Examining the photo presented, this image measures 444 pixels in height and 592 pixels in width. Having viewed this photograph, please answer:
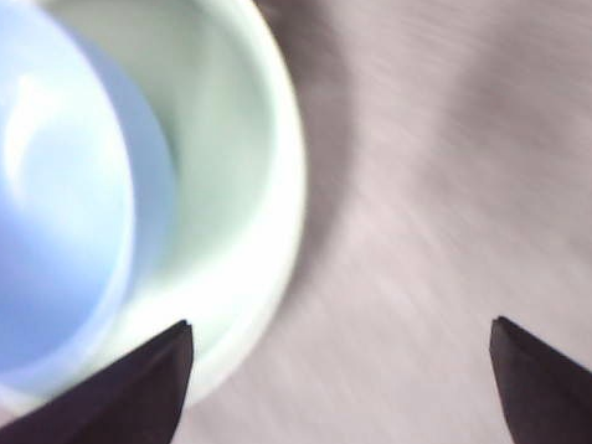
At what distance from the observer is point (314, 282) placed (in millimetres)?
207

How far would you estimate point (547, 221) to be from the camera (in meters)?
0.175

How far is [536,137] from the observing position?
6.80 inches

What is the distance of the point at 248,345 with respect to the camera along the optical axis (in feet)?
0.697

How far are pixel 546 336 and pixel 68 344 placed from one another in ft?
0.517

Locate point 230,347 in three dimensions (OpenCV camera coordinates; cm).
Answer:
(-2.4, 4.6, 21.1)

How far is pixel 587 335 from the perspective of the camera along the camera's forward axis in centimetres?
17.6

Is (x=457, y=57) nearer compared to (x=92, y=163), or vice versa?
(x=457, y=57)

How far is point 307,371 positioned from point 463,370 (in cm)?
5.8

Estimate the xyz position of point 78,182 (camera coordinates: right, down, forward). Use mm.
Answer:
(-85, -16, 229)

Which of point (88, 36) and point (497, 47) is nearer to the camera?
point (497, 47)

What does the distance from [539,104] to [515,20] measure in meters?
0.028

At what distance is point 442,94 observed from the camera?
0.181 meters

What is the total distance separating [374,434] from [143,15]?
180mm

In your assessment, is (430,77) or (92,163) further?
(92,163)

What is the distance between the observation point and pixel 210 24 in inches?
7.84

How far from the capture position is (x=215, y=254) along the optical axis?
212mm

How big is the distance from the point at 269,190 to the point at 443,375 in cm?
8.9

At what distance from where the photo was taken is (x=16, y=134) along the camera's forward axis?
230 mm

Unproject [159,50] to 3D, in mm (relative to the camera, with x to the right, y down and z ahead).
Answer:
(-51, -65, 214)

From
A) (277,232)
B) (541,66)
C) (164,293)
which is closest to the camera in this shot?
(541,66)

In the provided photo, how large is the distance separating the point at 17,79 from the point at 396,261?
152 mm

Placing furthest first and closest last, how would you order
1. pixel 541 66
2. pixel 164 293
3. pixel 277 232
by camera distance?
pixel 164 293, pixel 277 232, pixel 541 66
